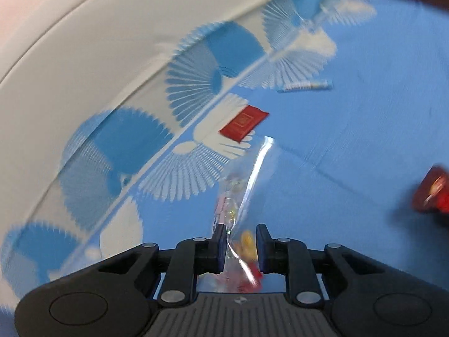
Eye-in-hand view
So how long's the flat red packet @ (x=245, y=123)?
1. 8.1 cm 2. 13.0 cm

1. 8.1 cm

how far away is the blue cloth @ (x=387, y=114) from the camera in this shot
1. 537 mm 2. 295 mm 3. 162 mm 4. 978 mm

2. 295 mm

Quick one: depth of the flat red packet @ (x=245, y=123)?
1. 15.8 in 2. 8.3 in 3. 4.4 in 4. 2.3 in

1. 15.8 in

